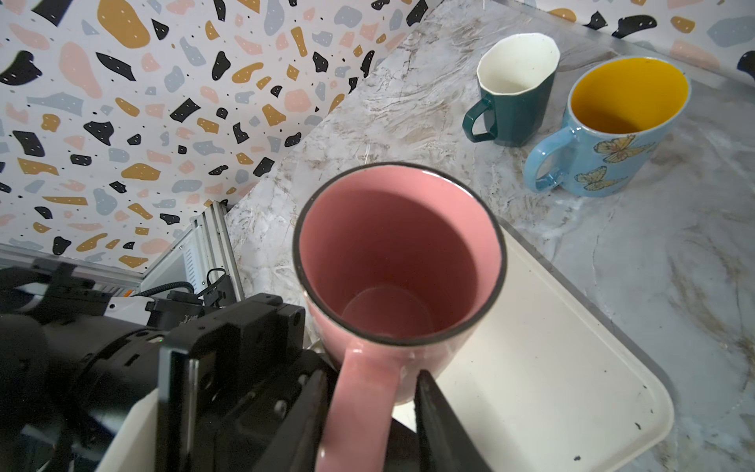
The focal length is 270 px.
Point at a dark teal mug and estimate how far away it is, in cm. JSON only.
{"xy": [517, 66], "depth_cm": 33.4}
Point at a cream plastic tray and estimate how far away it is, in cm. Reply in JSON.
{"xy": [557, 400], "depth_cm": 27.6}
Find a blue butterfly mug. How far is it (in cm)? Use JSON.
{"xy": [627, 102], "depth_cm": 27.1}
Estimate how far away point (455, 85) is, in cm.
47.1
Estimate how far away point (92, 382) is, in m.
0.12
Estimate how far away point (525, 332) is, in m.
0.31
